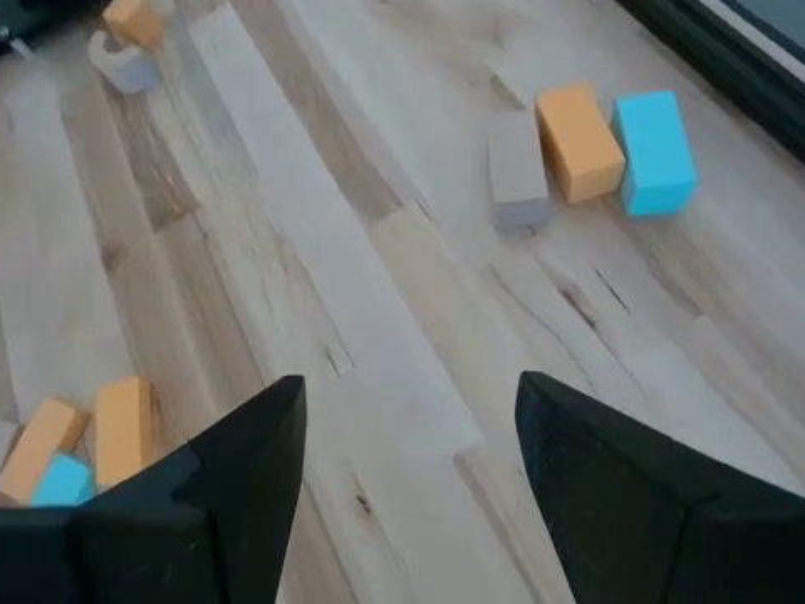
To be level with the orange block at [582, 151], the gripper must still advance 8.4 inches.
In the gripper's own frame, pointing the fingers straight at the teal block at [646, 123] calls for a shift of 5.8 inches right and 1.8 inches up.
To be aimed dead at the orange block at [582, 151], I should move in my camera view up.
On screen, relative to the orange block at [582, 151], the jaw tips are lower.
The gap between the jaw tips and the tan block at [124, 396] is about 10.7 inches.
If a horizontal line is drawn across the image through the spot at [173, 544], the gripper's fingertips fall above it.
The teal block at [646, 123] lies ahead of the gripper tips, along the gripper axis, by 8.6 inches.
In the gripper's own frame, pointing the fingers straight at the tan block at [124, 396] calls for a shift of 6.1 inches left and 4.4 inches down.
